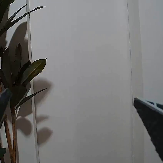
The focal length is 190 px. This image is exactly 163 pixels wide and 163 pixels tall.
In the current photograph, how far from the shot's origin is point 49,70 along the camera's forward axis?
1425 millimetres

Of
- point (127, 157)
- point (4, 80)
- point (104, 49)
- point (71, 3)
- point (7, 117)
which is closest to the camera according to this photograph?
point (4, 80)

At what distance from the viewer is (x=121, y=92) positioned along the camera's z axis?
1.556m

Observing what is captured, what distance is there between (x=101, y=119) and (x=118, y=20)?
32.10 inches

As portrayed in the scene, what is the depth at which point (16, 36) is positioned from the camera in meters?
1.157

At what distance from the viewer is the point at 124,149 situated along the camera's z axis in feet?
5.415

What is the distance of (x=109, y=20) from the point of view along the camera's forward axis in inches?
56.67

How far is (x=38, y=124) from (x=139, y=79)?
850 millimetres

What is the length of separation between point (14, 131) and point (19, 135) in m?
0.100

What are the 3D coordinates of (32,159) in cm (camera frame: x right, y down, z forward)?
(-33.2, 54.2, 131.9)

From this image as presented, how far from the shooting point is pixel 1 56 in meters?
1.057

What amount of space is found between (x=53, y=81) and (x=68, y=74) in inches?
5.01

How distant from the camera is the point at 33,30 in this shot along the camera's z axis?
1.352 meters

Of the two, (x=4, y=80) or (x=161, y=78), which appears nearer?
(x=4, y=80)

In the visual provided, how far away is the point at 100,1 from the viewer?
1401 mm

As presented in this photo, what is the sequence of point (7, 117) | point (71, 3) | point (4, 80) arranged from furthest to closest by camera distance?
point (71, 3)
point (7, 117)
point (4, 80)

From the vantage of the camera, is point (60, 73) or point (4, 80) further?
point (60, 73)

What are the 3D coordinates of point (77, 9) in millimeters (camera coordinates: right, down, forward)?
(-26, -552, 1381)

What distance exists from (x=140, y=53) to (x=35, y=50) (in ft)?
2.571

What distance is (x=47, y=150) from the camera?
1.531 metres

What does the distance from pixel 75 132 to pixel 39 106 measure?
14.23 inches

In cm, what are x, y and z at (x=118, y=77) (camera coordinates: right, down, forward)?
(29.8, -2.7, 153.1)
